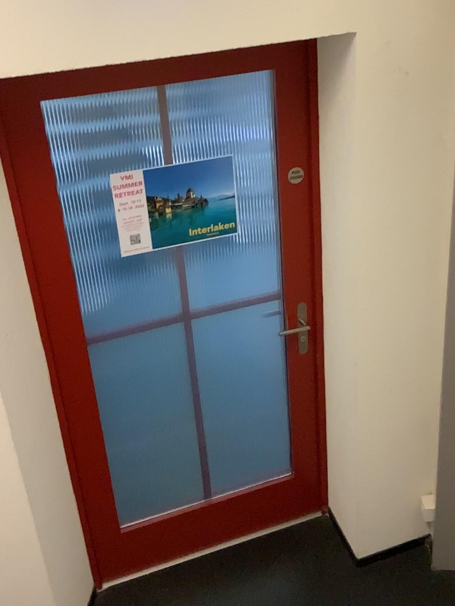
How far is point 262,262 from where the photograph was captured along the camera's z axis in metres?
2.72

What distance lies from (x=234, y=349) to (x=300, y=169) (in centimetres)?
75

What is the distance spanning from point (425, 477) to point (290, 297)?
0.92 m

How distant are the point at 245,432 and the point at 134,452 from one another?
46cm

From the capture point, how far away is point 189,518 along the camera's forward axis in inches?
124

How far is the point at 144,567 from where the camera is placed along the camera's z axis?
3127 millimetres

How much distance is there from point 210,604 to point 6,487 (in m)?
1.06

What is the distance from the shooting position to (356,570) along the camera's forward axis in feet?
9.96

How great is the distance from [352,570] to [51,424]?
4.47ft

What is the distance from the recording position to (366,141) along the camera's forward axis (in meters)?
2.19

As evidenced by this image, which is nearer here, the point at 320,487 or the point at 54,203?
the point at 54,203

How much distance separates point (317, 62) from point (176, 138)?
524mm

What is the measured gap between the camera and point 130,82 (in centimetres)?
222

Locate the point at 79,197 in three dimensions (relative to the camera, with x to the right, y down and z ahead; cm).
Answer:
(-48, -34, 236)

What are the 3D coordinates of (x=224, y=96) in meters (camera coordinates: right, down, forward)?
(-0.01, -0.68, 2.37)

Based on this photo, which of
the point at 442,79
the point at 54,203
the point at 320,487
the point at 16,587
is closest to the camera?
the point at 442,79

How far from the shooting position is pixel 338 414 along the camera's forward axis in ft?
9.02

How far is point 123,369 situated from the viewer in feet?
8.97

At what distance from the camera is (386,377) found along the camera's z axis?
8.77 feet

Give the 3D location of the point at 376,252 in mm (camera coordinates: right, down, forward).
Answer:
(489, -166, 2395)

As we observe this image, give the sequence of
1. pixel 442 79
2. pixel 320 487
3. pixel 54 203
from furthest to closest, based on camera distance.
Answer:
1. pixel 320 487
2. pixel 54 203
3. pixel 442 79

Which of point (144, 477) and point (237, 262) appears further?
point (144, 477)

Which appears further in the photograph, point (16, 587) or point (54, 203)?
point (16, 587)
